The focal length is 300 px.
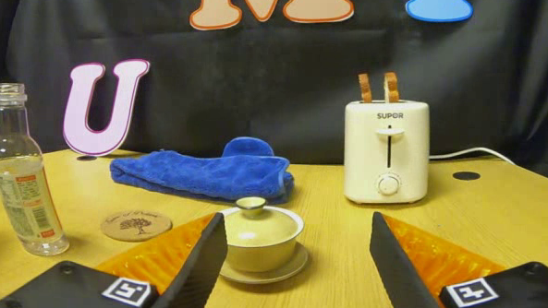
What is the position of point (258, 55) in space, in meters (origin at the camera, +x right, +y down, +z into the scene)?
(-0.039, -0.248, 0.628)

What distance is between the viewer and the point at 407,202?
422 mm

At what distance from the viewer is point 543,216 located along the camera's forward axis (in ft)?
0.86

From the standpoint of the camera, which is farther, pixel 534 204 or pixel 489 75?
pixel 489 75

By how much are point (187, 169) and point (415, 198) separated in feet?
1.29

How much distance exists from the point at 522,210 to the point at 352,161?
0.27 metres

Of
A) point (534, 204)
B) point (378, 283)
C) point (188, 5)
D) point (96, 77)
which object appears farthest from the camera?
point (96, 77)

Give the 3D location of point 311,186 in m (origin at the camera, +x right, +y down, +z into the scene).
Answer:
(0.070, 0.072, 0.553)

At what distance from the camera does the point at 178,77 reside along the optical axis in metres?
0.68

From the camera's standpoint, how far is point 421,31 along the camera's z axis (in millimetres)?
536

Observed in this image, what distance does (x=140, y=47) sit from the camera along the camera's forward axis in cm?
68.1

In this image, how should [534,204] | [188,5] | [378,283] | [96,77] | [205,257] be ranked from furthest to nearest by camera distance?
[96,77] > [188,5] > [534,204] > [378,283] > [205,257]

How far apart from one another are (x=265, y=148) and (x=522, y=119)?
592mm

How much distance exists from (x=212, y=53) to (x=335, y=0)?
319 mm

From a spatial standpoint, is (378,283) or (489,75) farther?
(489,75)

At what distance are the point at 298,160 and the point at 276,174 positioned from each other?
260mm

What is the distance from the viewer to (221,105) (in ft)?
2.26

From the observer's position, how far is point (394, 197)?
1.344 feet

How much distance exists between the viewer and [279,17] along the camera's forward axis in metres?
0.59

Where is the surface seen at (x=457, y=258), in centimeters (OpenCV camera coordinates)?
(7.0, 5.3, 9.7)

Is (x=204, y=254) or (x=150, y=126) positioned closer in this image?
(x=204, y=254)

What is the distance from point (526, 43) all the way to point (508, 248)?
1.804ft

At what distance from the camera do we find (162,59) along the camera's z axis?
2.220 ft
